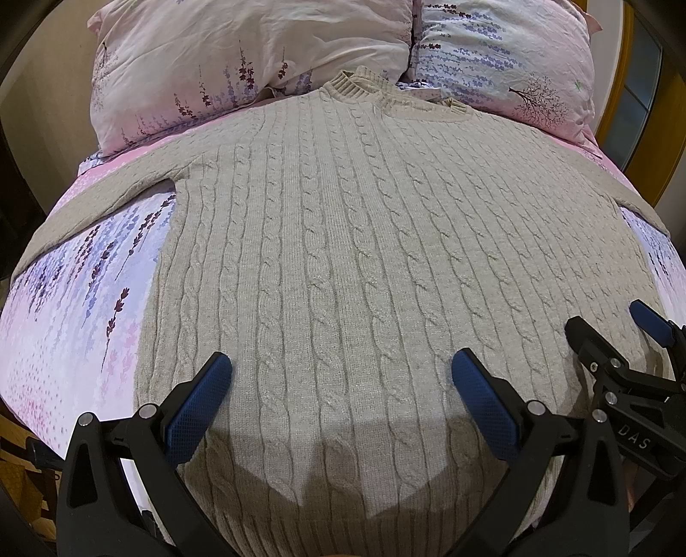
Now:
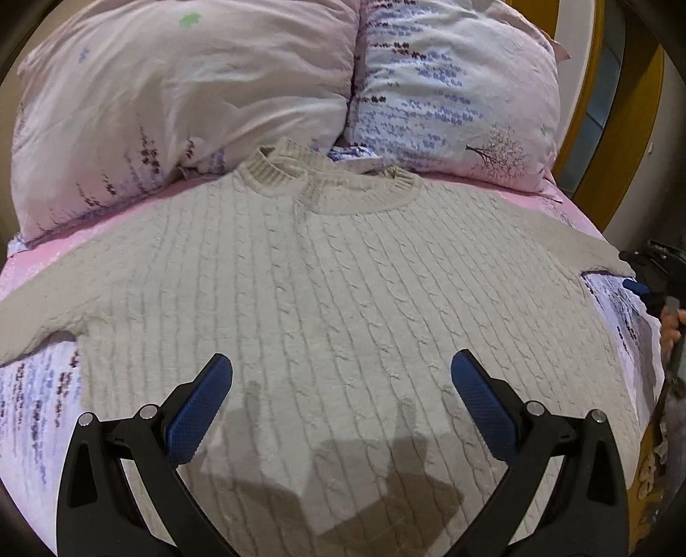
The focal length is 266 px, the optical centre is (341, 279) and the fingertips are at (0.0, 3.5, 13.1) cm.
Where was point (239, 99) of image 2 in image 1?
[325, 35]
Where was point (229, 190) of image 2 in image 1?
[317, 100]
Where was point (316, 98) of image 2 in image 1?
[384, 41]
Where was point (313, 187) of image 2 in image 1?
[386, 101]
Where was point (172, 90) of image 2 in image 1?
[270, 24]
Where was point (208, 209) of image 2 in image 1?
[300, 110]
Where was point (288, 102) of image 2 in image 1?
[363, 42]
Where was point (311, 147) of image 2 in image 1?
[382, 76]
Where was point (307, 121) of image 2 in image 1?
[379, 56]
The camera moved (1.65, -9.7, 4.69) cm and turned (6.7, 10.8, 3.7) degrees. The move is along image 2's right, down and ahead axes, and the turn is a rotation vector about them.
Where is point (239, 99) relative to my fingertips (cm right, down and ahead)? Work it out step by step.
In image 1: (325, 35)
Lens distortion: too large to triangulate
Depth by eye ≈ 20.2 cm
Right of the camera ≈ -10.1 cm
Down from the camera ≈ -17.7 cm
From the fingertips = (right, down, depth) - fingertips = (-10.1, -17.7, 20.2) - (0.0, 3.5, 13.1) = (-10.1, -21.2, 7.1) cm
Would closing now pinch that exact spot? no
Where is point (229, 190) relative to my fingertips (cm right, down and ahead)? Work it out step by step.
In image 1: (317, 100)
Lens distortion: too large to triangulate
Depth by eye ≈ 24.1 cm
Right of the camera ≈ -11.4 cm
Down from the camera ≈ -8.9 cm
From the fingertips = (right, down, depth) - fingertips = (-11.4, -8.9, 24.1) - (0.0, 3.5, 13.1) = (-11.4, -12.4, 11.0) cm
Would closing now pinch that exact spot? no
